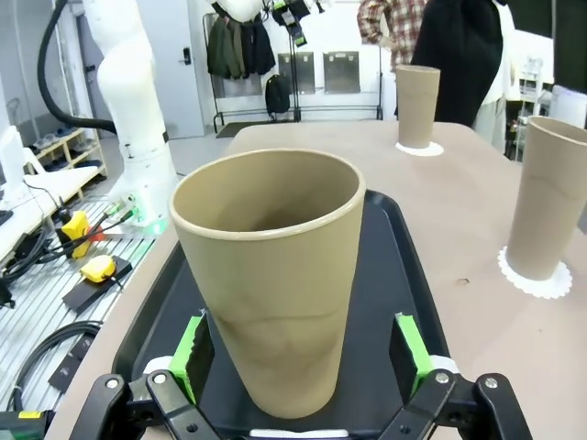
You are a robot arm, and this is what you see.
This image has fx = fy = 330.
The spot at pixel 428,279 is at a depth of 12 inches.
In this image, the depth of the spot at pixel 305,411 is roughly 8 inches.
In this image, the depth of the spot at pixel 196,254 is roughly 5 inches.
Looking at the spot at pixel 551,340 and the spot at pixel 100,79, what sits nearer the lens is the spot at pixel 551,340.
Judging by eye, the spot at pixel 204,187 is 6 inches from the camera.
